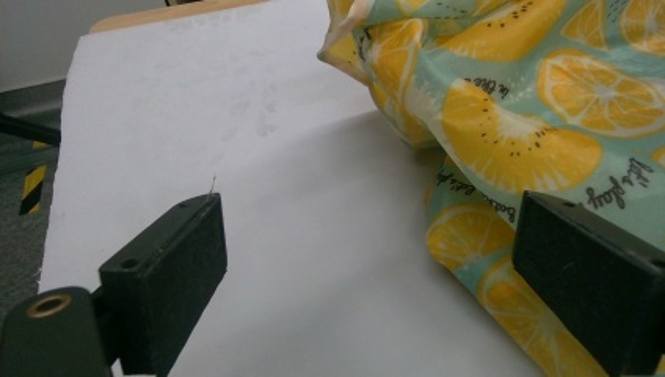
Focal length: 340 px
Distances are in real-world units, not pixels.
[request] Compute the norm of the vector from the spot at pixel <179, 269> to the spot at pixel <546, 343>. Answer in a sentence.
[reply] Measured point to point, the spot at pixel <179, 269> and the spot at pixel <546, 343> are 10.3 centimeters apart.
[request] Is the spot at pixel <179, 269> or is the spot at pixel <504, 93> the farther one from the camera? Answer in a sentence.
[reply] Between the spot at pixel <504, 93> and the spot at pixel <179, 269>, the one that lies farther from the camera is the spot at pixel <504, 93>.
[request] The spot at pixel <29, 58> or the spot at pixel <146, 274>, farther from camera? Answer in a sentence.
[reply] Seen from the camera, of the spot at pixel <29, 58> and the spot at pixel <146, 274> the further one is the spot at pixel <29, 58>.
[request] Give the depth of the spot at pixel <311, 170> relative to the camera. Answer in a sentence.
[reply] Looking through the camera, the spot at pixel <311, 170> is about 19.0 centimeters away.
[request] I need to know which of the spot at pixel <546, 343> and the spot at pixel <55, 47> is farther from the camera. Answer in a sentence.
[reply] Of the spot at pixel <546, 343> and the spot at pixel <55, 47>, the camera is farther from the spot at pixel <55, 47>.
